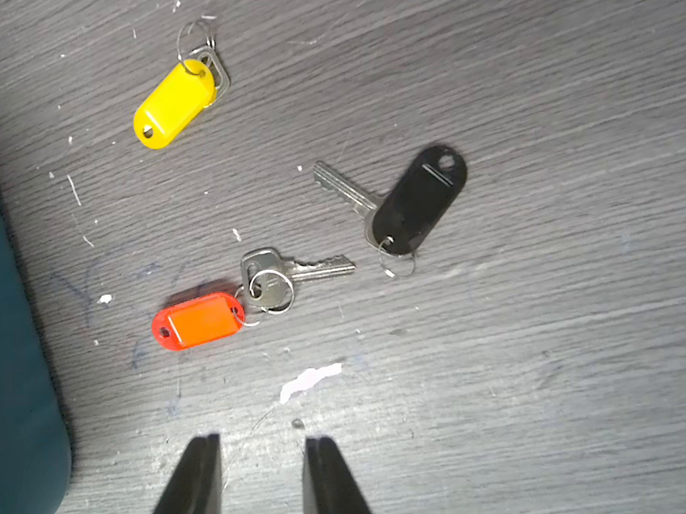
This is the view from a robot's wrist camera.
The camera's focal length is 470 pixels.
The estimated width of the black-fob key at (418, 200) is 2.3 centimeters.
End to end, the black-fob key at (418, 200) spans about 5.0 centimeters.
